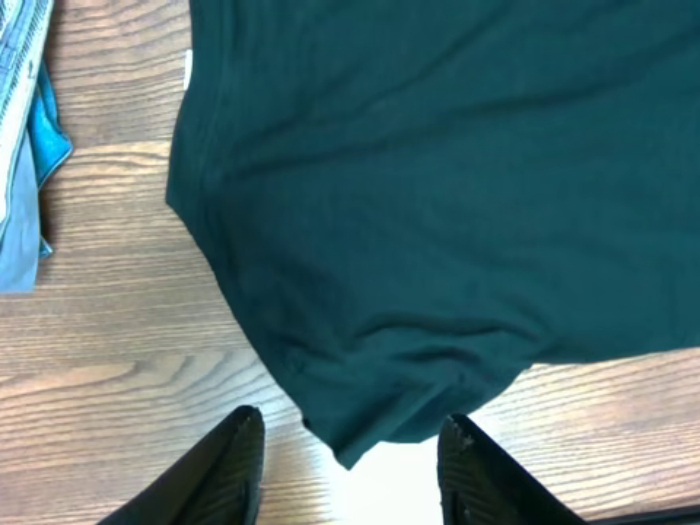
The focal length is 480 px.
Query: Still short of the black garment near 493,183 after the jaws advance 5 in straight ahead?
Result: Yes.
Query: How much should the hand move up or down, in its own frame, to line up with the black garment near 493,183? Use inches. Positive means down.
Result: 1.1
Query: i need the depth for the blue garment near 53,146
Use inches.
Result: 12.0
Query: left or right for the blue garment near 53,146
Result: left
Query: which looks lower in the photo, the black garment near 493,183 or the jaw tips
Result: The jaw tips.
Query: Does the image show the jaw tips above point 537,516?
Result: Yes.
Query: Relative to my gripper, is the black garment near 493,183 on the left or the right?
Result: right
